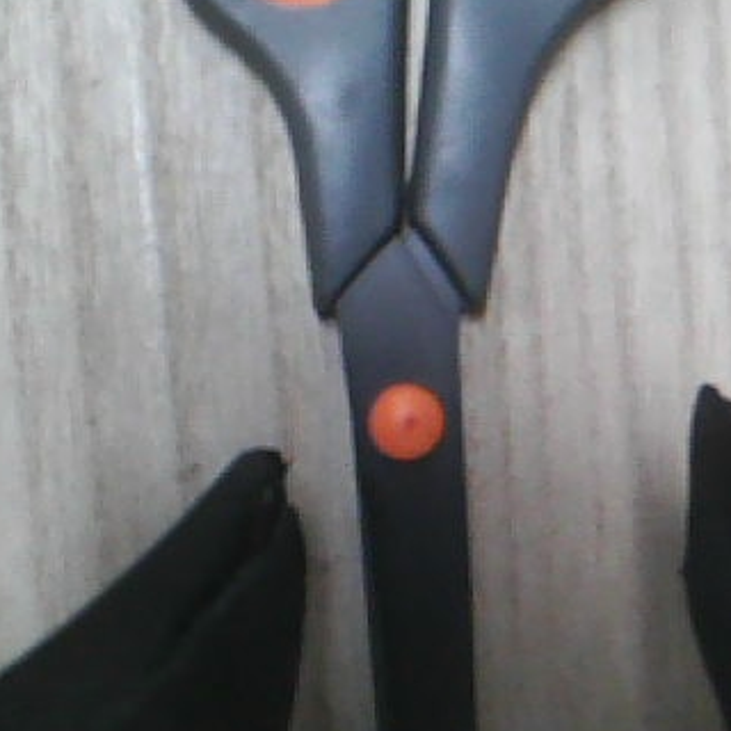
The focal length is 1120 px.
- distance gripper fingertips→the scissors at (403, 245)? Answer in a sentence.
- The separation between the fingertips and the scissors at (403, 245) measures 1.8 inches.
